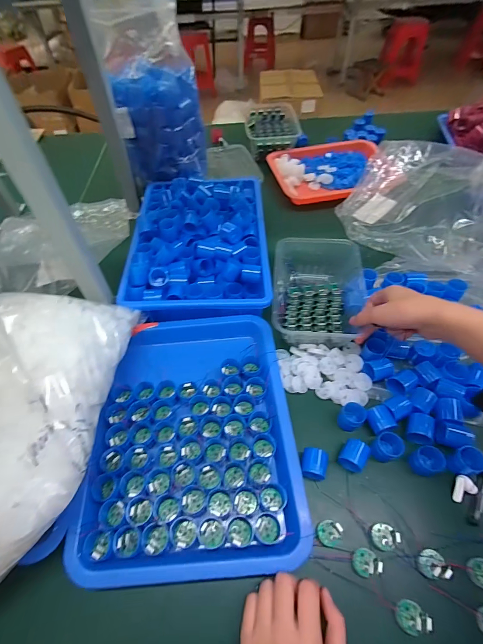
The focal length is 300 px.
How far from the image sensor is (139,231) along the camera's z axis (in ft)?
1.890

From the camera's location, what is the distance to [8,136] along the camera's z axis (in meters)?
0.299

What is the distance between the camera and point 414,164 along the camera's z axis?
2.100 feet

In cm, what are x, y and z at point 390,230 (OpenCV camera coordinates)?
(30.4, -18.4, 67.4)

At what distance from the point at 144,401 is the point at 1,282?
355mm

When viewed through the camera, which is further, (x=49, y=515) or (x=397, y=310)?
(x=397, y=310)

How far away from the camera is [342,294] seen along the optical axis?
53.8cm

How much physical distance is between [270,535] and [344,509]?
9.6cm

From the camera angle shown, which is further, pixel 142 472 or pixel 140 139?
pixel 140 139

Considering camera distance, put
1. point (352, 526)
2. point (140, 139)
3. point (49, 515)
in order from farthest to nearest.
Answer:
point (140, 139) → point (352, 526) → point (49, 515)

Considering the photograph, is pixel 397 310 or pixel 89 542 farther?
pixel 397 310

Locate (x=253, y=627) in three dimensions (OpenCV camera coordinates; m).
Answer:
(0.011, 0.282, 0.259)

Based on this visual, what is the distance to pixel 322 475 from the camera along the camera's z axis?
1.139 feet

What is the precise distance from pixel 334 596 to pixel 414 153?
749 mm

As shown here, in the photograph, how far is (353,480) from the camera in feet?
1.206

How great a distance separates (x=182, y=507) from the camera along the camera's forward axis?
1.064ft

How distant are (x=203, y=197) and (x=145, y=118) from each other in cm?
20.3

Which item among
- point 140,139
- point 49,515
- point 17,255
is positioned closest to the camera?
point 49,515

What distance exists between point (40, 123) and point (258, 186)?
6.769ft

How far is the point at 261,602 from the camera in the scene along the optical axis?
0.887 ft

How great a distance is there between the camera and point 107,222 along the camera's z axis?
69.4 cm

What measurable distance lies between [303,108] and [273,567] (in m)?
2.521

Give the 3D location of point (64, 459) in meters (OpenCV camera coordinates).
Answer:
(-0.169, 0.132, 0.266)
